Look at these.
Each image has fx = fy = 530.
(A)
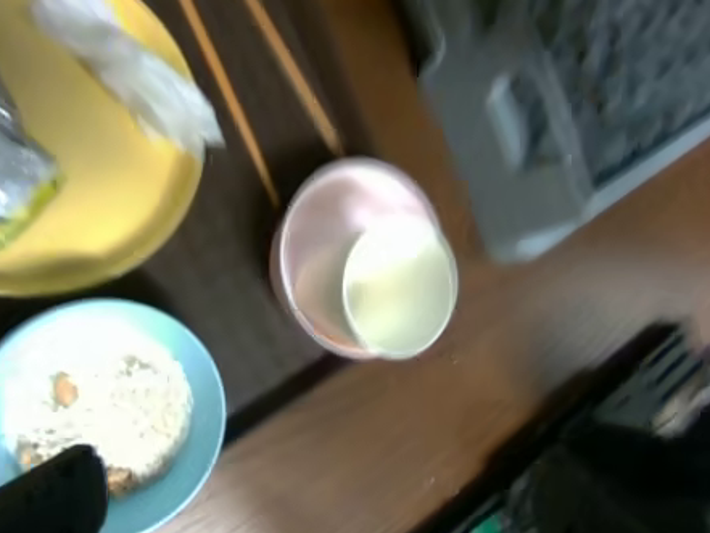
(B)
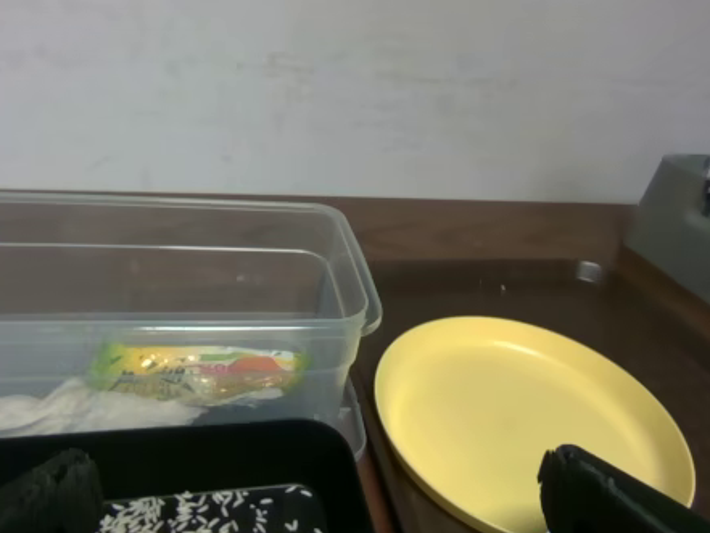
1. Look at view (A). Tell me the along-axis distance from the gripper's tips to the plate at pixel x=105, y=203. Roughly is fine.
The plate at pixel x=105, y=203: 22 centimeters.
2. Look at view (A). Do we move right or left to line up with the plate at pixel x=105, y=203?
I'd say left.
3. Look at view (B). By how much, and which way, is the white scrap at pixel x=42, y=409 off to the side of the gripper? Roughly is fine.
It comes to 14 centimeters to the left.
